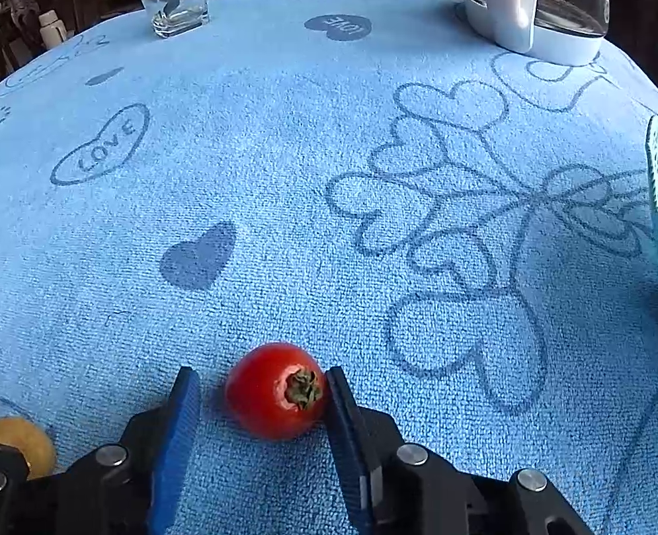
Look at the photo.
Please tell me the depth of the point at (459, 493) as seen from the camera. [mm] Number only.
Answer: 68
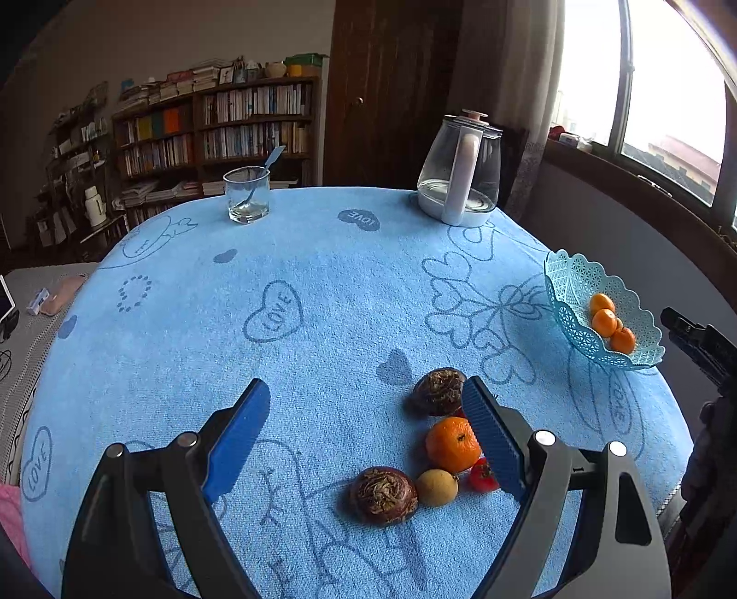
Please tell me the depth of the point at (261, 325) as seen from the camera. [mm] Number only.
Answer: 254
